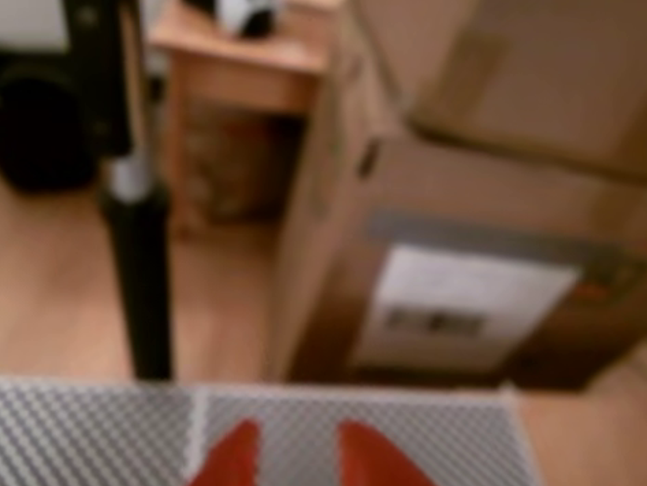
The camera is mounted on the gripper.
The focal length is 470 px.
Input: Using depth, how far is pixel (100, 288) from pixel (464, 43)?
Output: I'd say 1.009 m.
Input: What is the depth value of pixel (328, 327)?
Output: Somewhere near 0.547 m.
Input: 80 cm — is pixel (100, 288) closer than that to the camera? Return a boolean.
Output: False
